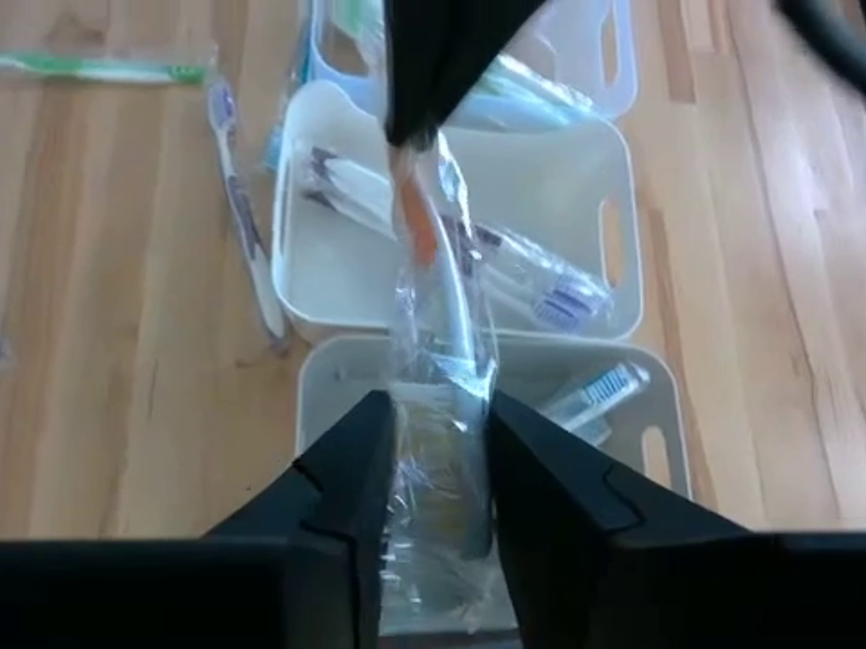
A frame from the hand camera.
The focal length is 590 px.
[request] The blue-accented toothbrush located at 221,96 - right of the hand or not? (Y/N)
[reply] N
[request] From the fingertips, how far forward (along the gripper axis) is the blue-accented toothbrush located at 221,96?
[reply] 323mm
